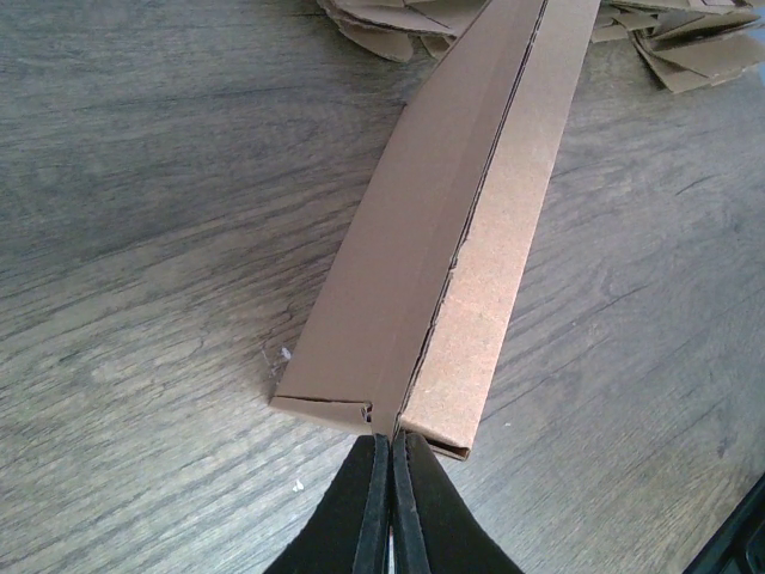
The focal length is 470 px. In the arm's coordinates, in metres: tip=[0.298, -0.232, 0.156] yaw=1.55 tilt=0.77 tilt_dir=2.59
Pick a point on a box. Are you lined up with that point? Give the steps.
Box: at (399, 346)
Spot straight below the gripper: (255, 421)
Gap right in the image ≈ 0.013 m
Gap up in the image ≈ 0.026 m
Image right, in the arm's axes = (cos(yaw), sin(yaw)) = (cos(1.55), sin(1.55)) = (0.021, 1.000)
Image up, in the arm's axes = (-sin(yaw), cos(yaw)) = (-1.000, 0.021)
Move = gap right × image right + gap up × image up = 0.013 × (0.021, 1.000) + 0.026 × (-1.000, 0.021) = (-0.026, 0.014) m
New position = tip + move = (0.298, -0.232) + (-0.026, 0.014) = (0.272, -0.218) m
Length of the move = √((-0.026)² + 0.014²) = 0.030 m
Lined up (within 0.02 m)? 0.030 ≥ 0.02, so no
